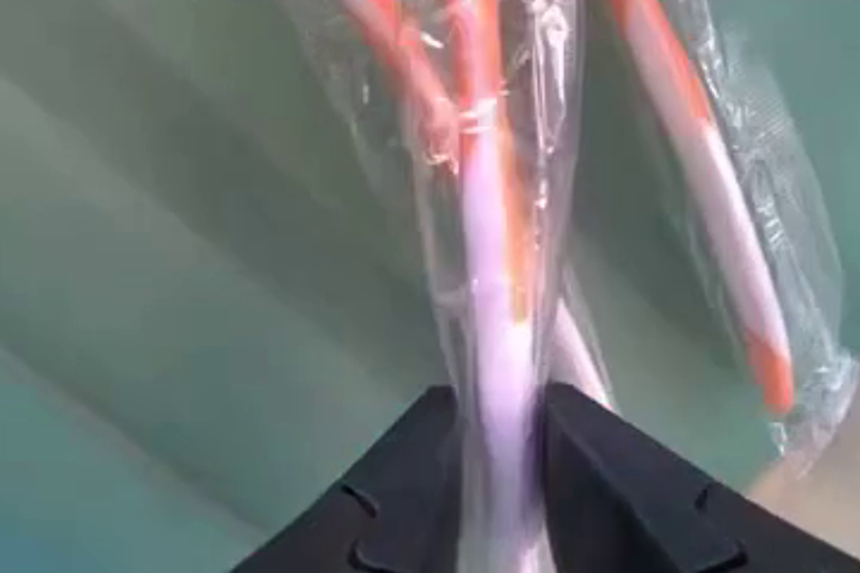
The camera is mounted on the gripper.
The side-to-side move that centers the gripper on the wrapper @ (746, 204) is 1.6 inches right.
Projected onto the approach axis, the distance from the fingertips to the wrapper @ (746, 204) comes to 1.0 inches.
From the hand camera's perspective, the wrapper @ (746, 204) is offset from the gripper centerline by 0.9 inches up.
